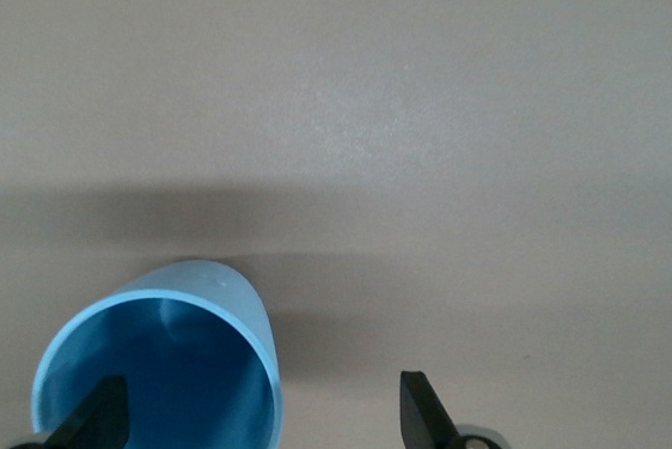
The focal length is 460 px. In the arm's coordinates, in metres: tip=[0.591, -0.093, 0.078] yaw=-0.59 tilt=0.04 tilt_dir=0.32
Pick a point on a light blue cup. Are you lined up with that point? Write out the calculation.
Light blue cup: pixel (184, 331)
Going straight down, the gripper lands at: (264, 382)
Gap right in the picture ≈ -0.043 m
Gap up in the picture ≈ -0.006 m, ignoring height (the point only appears above the landing spot because of the viewpoint)
Picture right, in the arm's axes = (cos(yaw), sin(yaw)) = (cos(-0.59), sin(-0.59)) = (0.831, -0.556)
Picture up, in the arm's axes = (-sin(yaw), cos(yaw)) = (0.556, 0.831)
Move = gap right * picture right + gap up * picture up = -0.043 * (0.831, -0.556) + (-0.006) * (0.556, 0.831) = (-0.039, 0.019) m
New position = tip + move = (0.591, -0.093) + (-0.039, 0.019) = (0.552, -0.074) m
Length of the move = sqrt((-0.039)^2 + 0.019^2) = 0.043 m
Lined up (within 0.02 m)? 0.043 >= 0.02, so no
